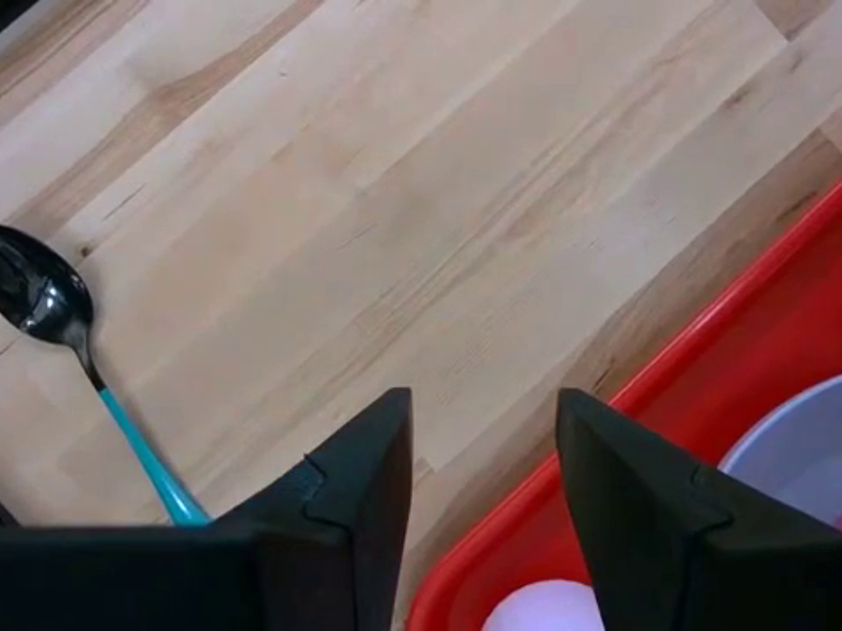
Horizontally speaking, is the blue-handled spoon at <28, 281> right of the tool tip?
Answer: No
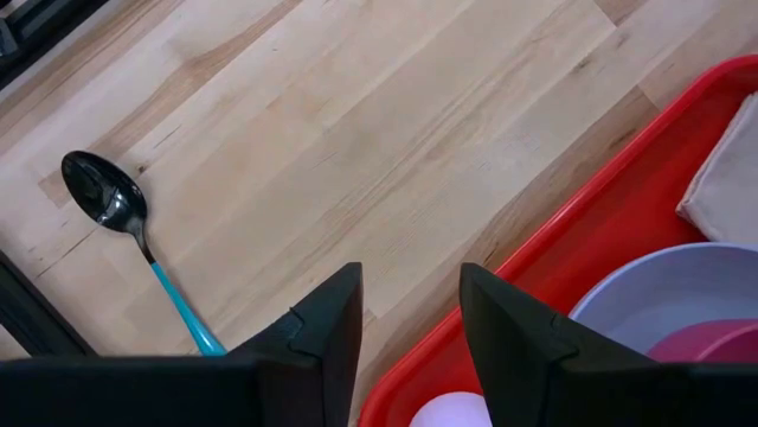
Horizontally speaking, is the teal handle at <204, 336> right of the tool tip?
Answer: No
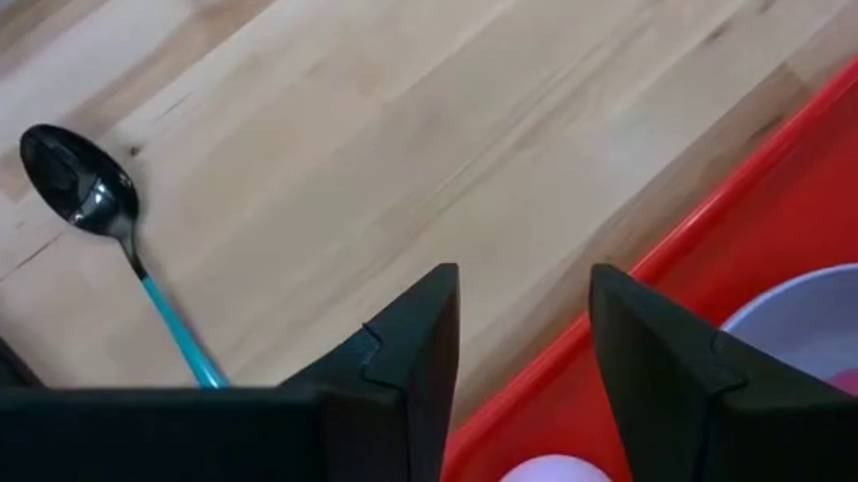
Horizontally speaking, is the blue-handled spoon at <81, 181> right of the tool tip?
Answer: No
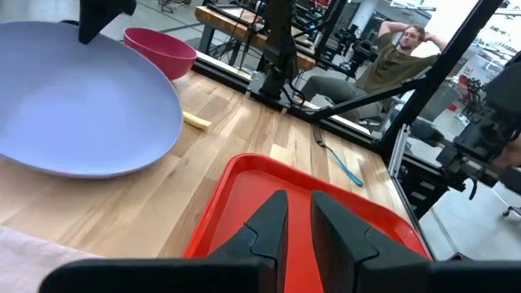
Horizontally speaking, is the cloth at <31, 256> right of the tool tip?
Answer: No
